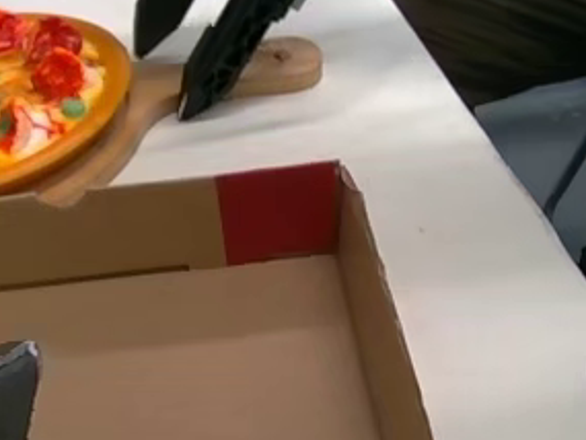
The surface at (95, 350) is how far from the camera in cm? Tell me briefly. 30.4 centimeters or so.
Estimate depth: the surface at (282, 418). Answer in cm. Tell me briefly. Around 27.6 centimeters.
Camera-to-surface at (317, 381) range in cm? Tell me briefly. Depth: 28.9 centimeters.
